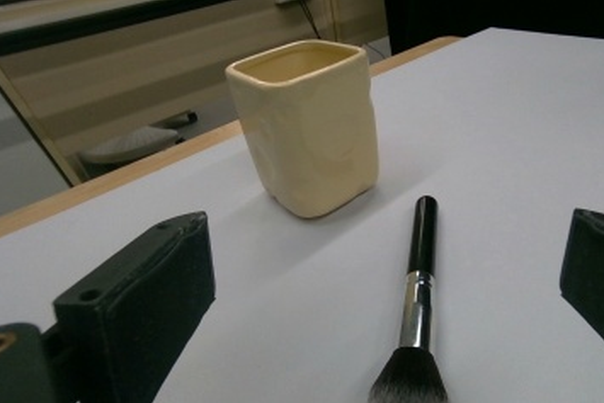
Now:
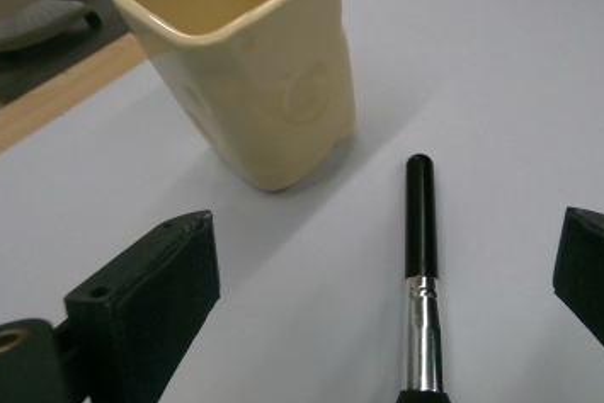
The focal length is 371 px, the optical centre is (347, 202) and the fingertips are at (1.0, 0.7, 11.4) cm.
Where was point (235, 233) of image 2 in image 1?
[271, 248]
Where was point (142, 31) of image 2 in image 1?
[238, 86]
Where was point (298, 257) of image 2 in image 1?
[320, 266]
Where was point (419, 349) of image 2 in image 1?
[410, 317]
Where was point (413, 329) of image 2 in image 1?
[407, 306]
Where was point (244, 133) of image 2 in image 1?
[293, 159]
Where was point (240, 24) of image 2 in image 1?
[304, 78]
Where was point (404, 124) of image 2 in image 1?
[418, 182]
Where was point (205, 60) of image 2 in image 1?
[277, 99]
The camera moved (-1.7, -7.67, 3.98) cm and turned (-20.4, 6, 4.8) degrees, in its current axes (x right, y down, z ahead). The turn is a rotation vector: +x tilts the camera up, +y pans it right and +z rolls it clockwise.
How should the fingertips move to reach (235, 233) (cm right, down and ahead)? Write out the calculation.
In image 1: (271, 248)
Lens distortion: small
Corrected for the turn = (271, 248) rotated by (20.4, -6, -4.8) degrees = (226, 122)
Shift in y = 122 − 233 = -111 px
Pixels from centre = 122 − 202 = -80 px
Depth = (focal length × move down − pixels from centre × move ahead) ÷ shift = (371 × (-7.67) − (-80) × 3.98) ÷ (-111) = (-2845.57 − (-318.4)) ÷ (-111) = -2527.17 ÷ (-111) = 22.8 cm
Right of the camera = (x − centre x) × depth ÷ focal length = (235 − 347) × 22.8 ÷ 371 = -6.9 cm
Down from the camera = (y − centre y) × depth ÷ focal length = (233 − 202) × 22.8 ÷ 371 = 1.9 cm
From the fingertips = (right, down, depth) − fingertips = (-6.9, 1.9, 22.8) − (1.0, 0.7, 11.4) = (-7.9, 1.2, 11.4) cm
Is that point where the fingertips would close? no
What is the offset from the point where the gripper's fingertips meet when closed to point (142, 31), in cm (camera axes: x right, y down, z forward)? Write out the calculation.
In image 1: (238, 86)
Lens distortion: small
Corrected for the turn = (238, 86) rotated by (20.4, -6, -4.8) degrees = (148, -80)
Shift in y = -80 − 31 = -111 px
Pixels from centre = -80 − 202 = -282 px
Depth = (focal length × move down − pixels from centre × move ahead) ÷ shift = (371 × (-7.67) − (-282) × 3.98) ÷ (-111) = (-2845.57 − (-1122.36)) ÷ (-111) = -1723.21 ÷ (-111) = 15.5 cm
Right of the camera ≈ -8.7 cm
Down from the camera ≈ -7.3 cm
From the fingertips = (right, down, depth) − fingertips = (-8.7, -7.3, 15.5) − (1.0, 0.7, 11.4) = (-9.7, -8.0, 4.1) cm
Is that point where the fingertips would close? no
